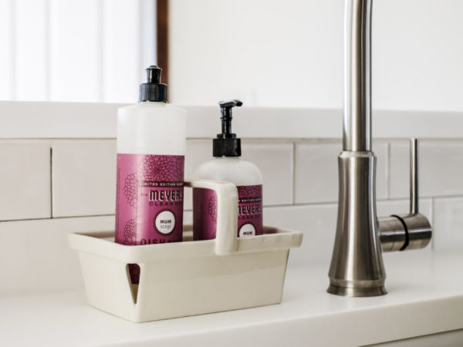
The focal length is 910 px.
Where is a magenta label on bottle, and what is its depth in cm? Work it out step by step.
Position in the image: (149, 199)
Opposite edges: (147, 244), (152, 155)
Apparent size = √((152 − 147)² + (244 − 155)²) = 89 px
Real size ≈ 8.3 cm
Depth = focal length × real size / apparent size = 910 × 8.3 / 89 = 84.9 cm
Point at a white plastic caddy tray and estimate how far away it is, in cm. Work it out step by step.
Position in the image: (187, 268)
Opposite edges: (85, 280), (300, 243)
Apparent size = √((300 − 85)² + (280 − 243)²) = 218 px
Real size ≈ 20.5 cm
Depth = focal length × real size / apparent size = 910 × 20.5 / 218 = 85.6 cm
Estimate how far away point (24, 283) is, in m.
0.977
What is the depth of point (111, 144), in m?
1.024
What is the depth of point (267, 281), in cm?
90.6
